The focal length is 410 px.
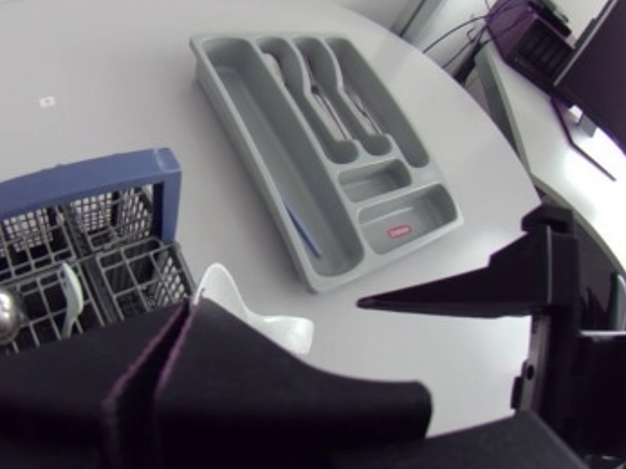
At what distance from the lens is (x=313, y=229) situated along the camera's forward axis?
47.6 centimetres

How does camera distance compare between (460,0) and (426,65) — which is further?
(460,0)

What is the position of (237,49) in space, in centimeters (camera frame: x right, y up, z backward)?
(-9.6, 25.5, -51.6)

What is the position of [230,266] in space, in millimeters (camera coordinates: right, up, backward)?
(-84, -33, -411)

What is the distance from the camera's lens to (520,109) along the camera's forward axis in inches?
38.45

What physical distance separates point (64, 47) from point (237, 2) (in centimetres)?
34.2

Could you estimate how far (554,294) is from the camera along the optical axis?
0.461ft

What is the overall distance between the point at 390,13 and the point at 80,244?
1239 mm

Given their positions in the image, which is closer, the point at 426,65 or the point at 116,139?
the point at 116,139

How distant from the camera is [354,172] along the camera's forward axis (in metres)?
0.505

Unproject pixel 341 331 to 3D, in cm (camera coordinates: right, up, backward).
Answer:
(3.4, -10.3, -43.5)

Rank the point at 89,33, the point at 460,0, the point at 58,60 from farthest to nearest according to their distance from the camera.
1. the point at 460,0
2. the point at 89,33
3. the point at 58,60

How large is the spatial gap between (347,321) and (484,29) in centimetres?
120.3

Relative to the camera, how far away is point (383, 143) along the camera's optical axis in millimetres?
550

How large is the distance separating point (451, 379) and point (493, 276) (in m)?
0.382

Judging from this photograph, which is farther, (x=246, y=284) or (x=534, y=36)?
(x=534, y=36)

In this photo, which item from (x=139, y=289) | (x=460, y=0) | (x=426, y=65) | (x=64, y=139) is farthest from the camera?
(x=460, y=0)

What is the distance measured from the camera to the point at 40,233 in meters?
0.225

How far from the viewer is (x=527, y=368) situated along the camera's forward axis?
0.163 m

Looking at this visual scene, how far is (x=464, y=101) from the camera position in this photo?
825 mm

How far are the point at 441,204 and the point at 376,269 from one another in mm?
162

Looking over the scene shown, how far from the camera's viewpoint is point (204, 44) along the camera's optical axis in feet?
1.574

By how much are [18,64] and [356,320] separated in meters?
0.536
